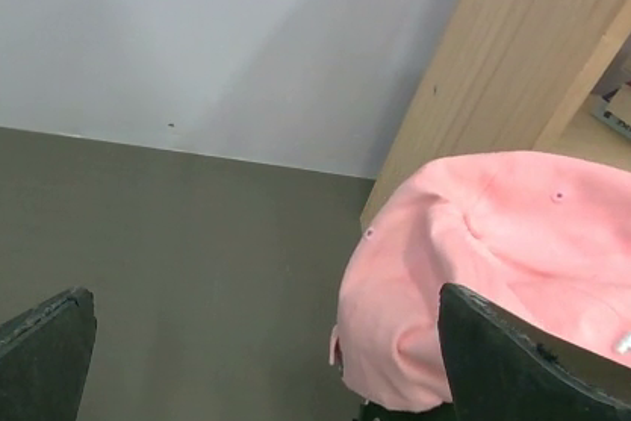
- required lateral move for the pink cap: right
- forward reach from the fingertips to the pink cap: 96mm
